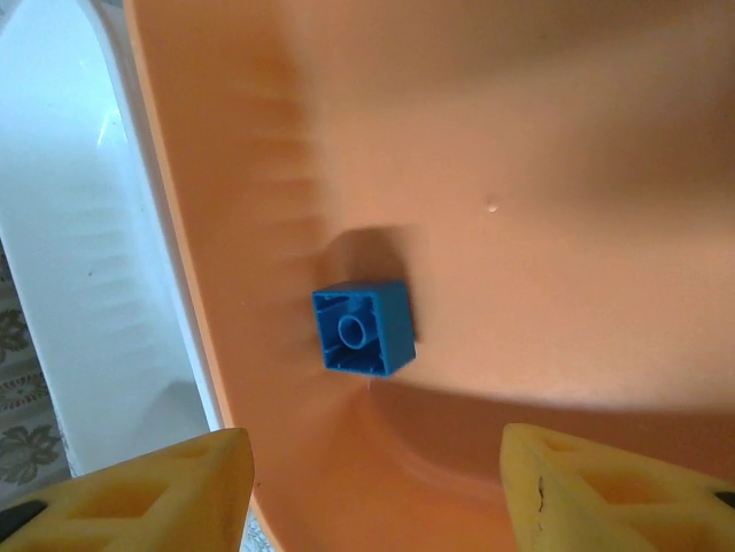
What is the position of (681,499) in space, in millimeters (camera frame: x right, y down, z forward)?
(43, 31, 62)

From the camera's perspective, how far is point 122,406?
10.85 inches

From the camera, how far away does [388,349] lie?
158 millimetres

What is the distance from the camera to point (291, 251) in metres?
0.179

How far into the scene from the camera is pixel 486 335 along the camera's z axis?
157mm

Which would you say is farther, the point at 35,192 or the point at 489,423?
the point at 35,192

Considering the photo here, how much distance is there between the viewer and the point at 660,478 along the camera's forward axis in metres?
0.067

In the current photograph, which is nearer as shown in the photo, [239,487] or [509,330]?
[239,487]

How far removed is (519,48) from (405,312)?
0.093 m

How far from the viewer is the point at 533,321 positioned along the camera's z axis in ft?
0.480

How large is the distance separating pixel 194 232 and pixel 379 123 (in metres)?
0.075

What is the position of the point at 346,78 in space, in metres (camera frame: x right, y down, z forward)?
(-0.009, -0.072, 0.164)

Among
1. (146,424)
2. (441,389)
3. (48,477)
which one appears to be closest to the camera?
(441,389)

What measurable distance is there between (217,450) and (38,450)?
59.6 cm

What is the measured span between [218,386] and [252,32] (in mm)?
128

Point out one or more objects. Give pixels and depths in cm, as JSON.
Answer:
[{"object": "small blue brick", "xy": [363, 328], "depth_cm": 15.9}, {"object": "orange bowl", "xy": [551, 173], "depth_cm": 13.3}]

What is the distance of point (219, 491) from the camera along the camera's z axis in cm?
7.6

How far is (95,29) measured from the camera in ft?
0.468
